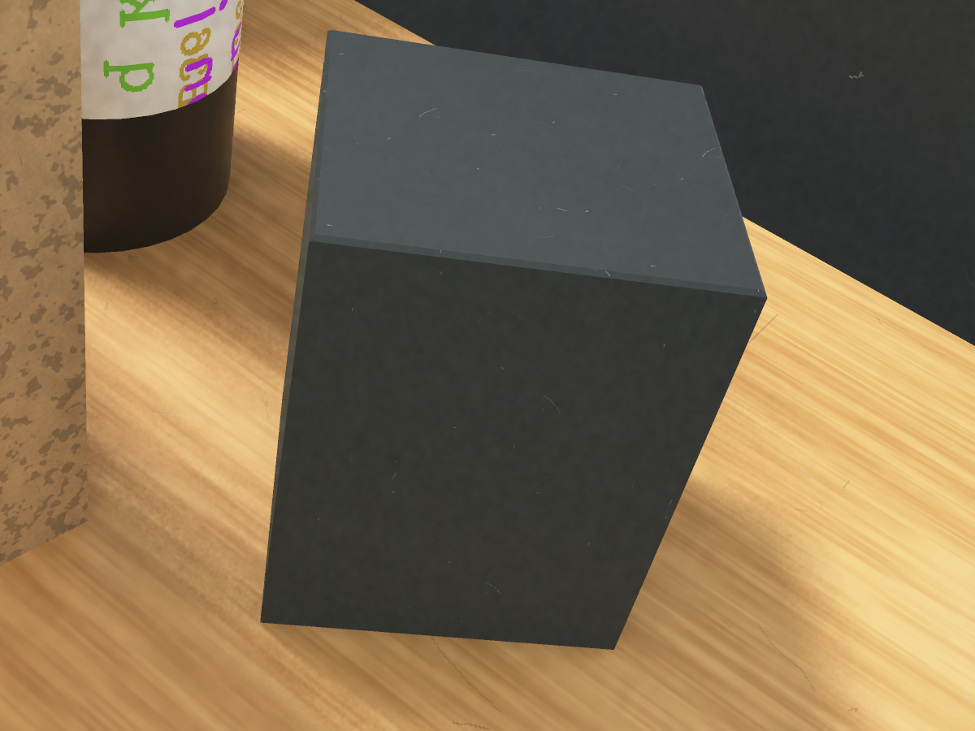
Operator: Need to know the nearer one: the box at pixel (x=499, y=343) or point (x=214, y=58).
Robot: the box at pixel (x=499, y=343)
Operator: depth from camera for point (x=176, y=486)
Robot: 11.2 inches
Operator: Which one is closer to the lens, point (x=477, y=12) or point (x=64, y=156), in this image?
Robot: point (x=64, y=156)
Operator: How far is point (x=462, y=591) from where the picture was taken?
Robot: 10.2 inches
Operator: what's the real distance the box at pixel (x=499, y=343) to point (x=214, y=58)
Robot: 5.7 inches
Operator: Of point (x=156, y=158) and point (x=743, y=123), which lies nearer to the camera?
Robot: point (x=156, y=158)
